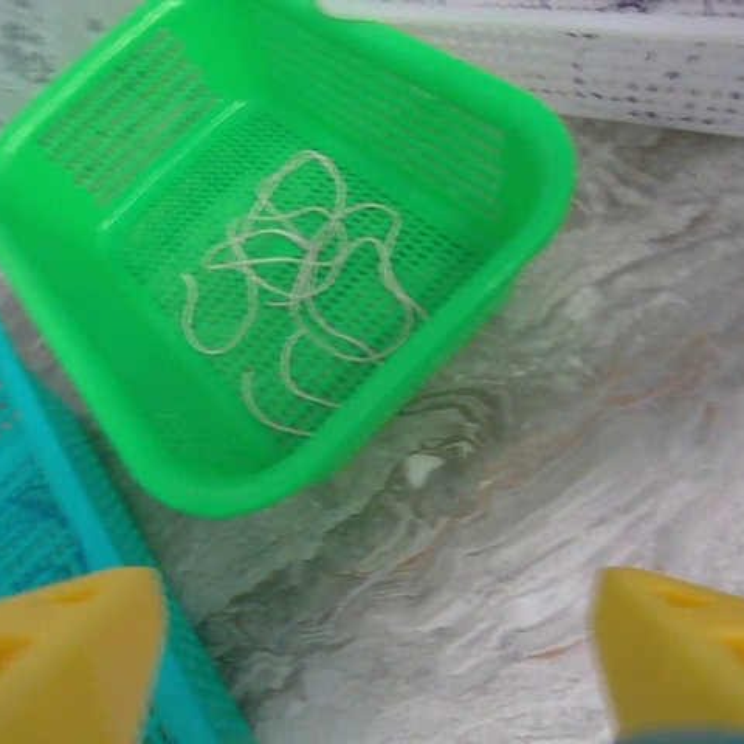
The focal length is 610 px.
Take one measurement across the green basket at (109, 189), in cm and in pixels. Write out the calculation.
Actual size ≈ 25.8 cm
Edge pixels: (80, 390), (423, 47)
Size in pixels = √((423 − 80)² + (390 − 47)²) = 485 px
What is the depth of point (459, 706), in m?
0.288
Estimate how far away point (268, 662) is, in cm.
32.3
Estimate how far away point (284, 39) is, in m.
0.422
